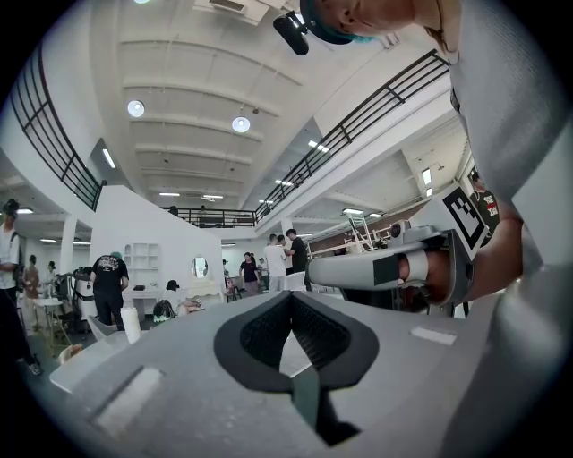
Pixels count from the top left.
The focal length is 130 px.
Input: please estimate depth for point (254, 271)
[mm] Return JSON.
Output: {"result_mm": 3511}
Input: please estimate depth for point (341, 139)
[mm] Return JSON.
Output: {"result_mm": 2515}
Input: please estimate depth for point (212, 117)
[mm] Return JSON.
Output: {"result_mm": 3723}
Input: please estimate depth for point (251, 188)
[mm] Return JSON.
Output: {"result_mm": 6727}
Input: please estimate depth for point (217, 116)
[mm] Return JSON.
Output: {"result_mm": 3743}
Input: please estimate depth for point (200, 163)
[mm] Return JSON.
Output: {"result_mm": 5402}
